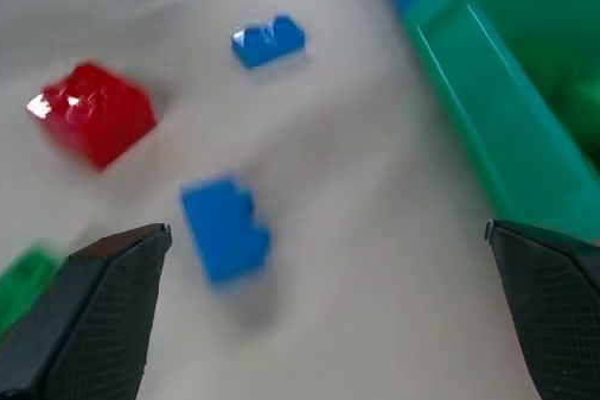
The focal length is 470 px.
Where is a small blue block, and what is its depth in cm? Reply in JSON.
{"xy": [261, 44], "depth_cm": 21.1}
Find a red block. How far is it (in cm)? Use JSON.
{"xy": [95, 113], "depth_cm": 17.0}
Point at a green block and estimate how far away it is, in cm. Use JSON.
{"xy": [11, 294], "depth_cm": 12.9}
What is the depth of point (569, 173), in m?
0.129
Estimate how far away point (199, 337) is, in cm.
14.5
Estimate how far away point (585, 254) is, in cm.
7.5
